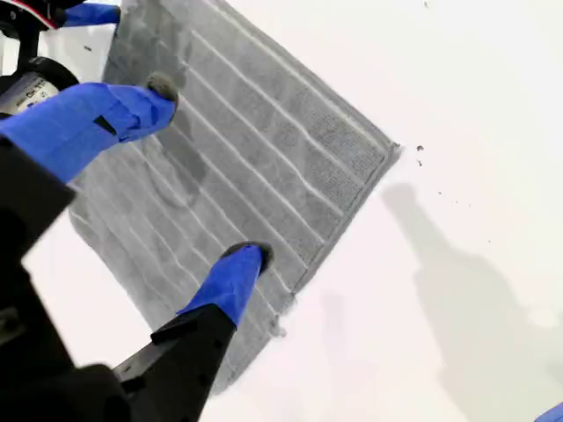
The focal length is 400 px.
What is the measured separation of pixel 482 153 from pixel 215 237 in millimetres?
223

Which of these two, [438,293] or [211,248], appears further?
[211,248]

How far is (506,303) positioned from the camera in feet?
0.702

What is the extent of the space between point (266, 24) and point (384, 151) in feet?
0.430

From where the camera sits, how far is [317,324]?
0.954ft

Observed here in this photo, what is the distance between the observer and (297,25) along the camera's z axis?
274 mm

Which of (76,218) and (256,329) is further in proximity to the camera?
(76,218)

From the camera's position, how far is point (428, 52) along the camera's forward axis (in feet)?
0.738

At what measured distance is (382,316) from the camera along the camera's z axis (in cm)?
25.9

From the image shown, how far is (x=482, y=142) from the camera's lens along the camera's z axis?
213 mm

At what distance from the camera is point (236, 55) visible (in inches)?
12.21

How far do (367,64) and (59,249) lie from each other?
0.503m

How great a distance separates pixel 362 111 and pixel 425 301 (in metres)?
0.124

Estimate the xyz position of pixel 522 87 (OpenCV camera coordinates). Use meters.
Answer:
(0.119, -0.062, 0.200)

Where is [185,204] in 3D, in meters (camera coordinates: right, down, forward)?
(-0.094, -0.006, 0.373)

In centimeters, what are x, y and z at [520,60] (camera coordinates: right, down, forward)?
(11.8, -7.5, 19.9)

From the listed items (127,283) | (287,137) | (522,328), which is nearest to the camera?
(522,328)

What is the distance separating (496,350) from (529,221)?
0.241 feet

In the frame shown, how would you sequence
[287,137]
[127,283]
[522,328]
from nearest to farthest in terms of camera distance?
[522,328], [287,137], [127,283]

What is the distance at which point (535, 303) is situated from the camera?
8.10 inches

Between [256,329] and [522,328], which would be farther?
[256,329]

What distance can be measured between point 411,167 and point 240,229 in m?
0.151

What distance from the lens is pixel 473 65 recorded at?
0.695 feet
